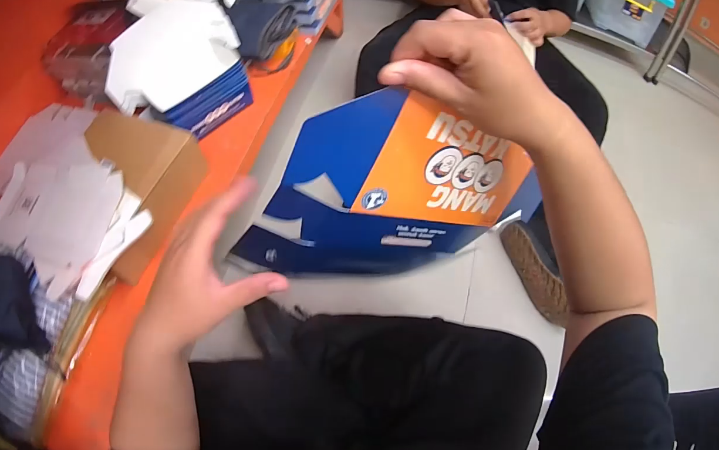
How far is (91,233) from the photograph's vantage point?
0.429m

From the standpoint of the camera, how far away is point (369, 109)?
0.217 m

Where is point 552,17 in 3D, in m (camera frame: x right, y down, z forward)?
(0.562, -0.543, 0.779)

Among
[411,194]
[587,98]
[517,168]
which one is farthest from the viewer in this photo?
[587,98]

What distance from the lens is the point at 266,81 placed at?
72.4cm

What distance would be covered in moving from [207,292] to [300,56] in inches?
27.81

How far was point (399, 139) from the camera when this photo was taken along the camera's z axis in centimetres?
23.4

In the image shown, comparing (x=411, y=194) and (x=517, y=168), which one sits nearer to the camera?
(x=411, y=194)

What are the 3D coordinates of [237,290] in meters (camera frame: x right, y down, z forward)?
(-0.085, 0.047, 0.244)

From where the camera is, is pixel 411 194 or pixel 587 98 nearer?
pixel 411 194

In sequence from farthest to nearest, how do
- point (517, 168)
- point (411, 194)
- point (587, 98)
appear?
point (587, 98) → point (517, 168) → point (411, 194)

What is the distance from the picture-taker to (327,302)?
28.51 inches

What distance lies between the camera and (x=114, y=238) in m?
0.431

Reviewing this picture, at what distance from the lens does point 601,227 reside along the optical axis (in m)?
0.222

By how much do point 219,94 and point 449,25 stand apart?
1.858 ft

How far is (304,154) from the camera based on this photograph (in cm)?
22.9

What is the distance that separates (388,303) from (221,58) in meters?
0.607

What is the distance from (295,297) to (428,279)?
0.913 feet

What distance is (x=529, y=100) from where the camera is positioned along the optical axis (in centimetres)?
18.9

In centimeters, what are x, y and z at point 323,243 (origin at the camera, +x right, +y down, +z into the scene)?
(-3.2, 1.6, 32.1)

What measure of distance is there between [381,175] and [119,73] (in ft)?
1.972

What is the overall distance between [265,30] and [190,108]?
0.255 metres
